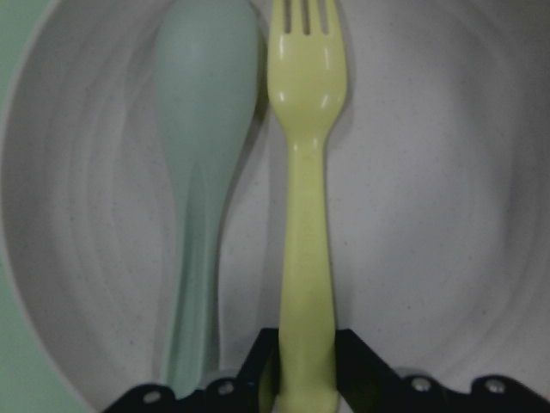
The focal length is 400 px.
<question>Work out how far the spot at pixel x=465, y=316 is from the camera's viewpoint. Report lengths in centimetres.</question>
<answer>The distance between the lens and the spot at pixel x=465, y=316 is 14.8 cm.</answer>
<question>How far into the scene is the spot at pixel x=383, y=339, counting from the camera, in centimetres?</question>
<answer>Looking through the camera, the spot at pixel x=383, y=339 is about 15.0 cm away.</answer>
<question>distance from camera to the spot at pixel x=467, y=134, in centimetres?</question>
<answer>In camera coordinates, the spot at pixel x=467, y=134 has a depth of 13.9 cm.</answer>
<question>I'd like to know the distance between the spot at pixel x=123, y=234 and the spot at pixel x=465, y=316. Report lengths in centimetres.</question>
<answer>The distance of the spot at pixel x=123, y=234 from the spot at pixel x=465, y=316 is about 13.1 cm.</answer>
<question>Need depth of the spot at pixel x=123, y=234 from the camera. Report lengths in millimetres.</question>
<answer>The estimated depth of the spot at pixel x=123, y=234 from the camera is 148 mm.</answer>
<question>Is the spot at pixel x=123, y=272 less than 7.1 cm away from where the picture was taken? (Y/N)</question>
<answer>N</answer>
